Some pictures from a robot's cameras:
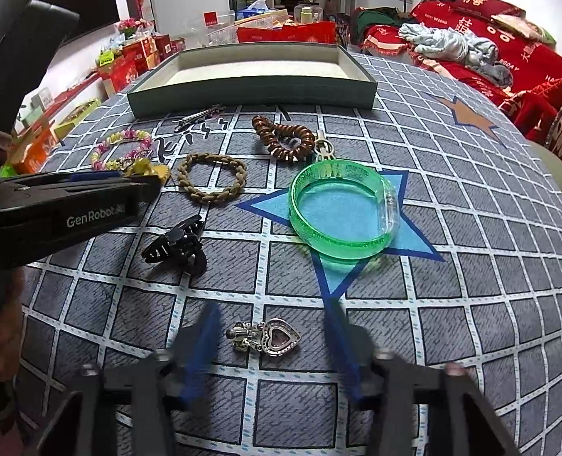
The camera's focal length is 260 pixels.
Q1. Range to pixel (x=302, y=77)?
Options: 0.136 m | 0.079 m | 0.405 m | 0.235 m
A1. 0.235 m

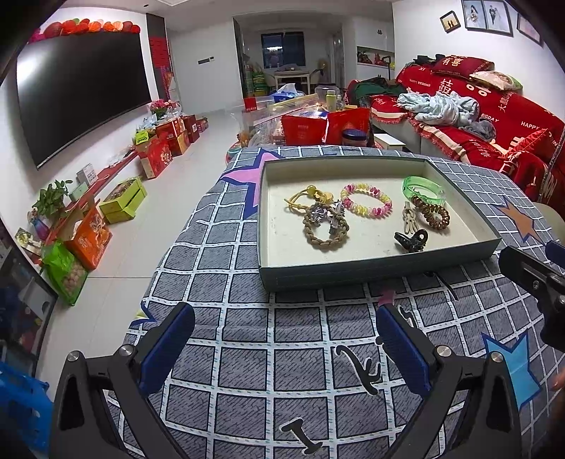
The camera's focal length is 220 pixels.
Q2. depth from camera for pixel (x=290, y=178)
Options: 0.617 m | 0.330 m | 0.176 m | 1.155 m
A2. 0.330 m

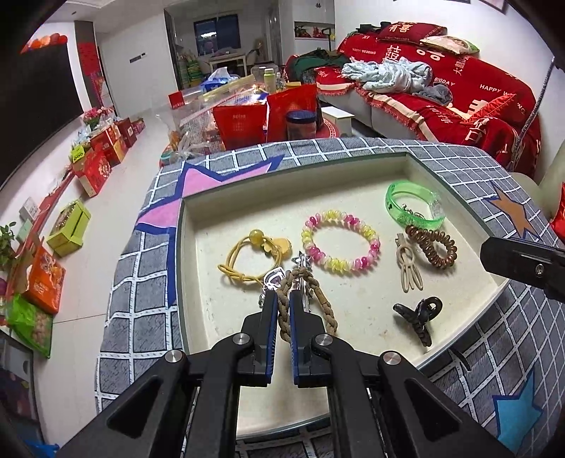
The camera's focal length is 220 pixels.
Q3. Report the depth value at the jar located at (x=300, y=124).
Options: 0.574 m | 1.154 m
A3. 0.574 m

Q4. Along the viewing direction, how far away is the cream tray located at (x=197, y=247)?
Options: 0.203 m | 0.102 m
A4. 0.203 m

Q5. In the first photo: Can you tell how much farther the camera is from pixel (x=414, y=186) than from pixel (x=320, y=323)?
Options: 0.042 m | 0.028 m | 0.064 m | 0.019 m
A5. 0.064 m

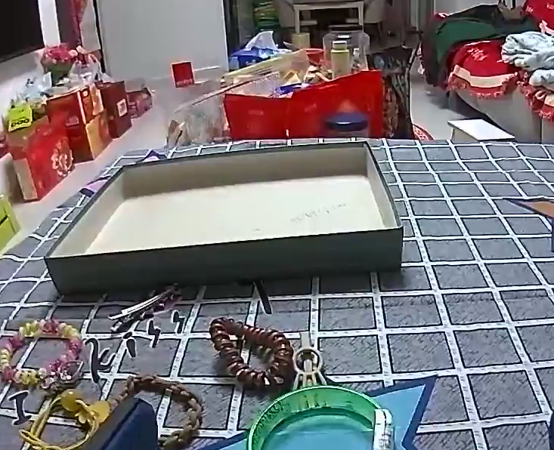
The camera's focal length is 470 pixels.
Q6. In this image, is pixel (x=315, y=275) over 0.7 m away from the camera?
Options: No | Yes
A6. No

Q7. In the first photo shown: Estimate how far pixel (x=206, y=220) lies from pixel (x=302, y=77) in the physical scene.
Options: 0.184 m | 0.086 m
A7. 0.184 m

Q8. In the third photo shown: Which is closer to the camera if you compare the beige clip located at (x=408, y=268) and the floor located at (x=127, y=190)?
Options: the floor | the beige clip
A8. the beige clip

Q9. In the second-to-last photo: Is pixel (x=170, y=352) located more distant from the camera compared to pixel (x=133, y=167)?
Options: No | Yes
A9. No

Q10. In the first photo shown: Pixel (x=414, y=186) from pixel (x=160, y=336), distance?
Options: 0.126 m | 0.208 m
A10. 0.208 m

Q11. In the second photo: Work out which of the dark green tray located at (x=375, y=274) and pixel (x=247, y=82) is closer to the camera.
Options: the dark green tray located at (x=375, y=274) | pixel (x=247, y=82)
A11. the dark green tray located at (x=375, y=274)

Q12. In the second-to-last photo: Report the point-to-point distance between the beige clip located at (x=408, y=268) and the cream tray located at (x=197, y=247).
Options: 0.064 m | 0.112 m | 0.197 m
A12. 0.197 m

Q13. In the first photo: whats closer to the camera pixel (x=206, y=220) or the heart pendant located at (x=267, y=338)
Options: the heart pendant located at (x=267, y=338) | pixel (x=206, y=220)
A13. the heart pendant located at (x=267, y=338)

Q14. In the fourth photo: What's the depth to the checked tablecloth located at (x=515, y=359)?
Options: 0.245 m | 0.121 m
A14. 0.245 m

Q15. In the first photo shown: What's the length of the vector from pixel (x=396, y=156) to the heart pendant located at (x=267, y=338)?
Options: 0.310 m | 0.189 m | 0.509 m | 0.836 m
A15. 0.189 m

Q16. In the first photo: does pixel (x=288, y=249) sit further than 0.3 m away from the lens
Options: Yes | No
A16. No

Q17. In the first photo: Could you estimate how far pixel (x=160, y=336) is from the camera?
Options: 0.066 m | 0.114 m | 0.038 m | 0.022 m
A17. 0.114 m

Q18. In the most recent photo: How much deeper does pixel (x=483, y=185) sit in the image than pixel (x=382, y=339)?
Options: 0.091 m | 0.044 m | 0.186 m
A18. 0.186 m

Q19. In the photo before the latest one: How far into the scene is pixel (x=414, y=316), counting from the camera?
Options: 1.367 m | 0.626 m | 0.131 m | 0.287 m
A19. 0.131 m

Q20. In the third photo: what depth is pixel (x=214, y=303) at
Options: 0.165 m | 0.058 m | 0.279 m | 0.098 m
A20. 0.165 m

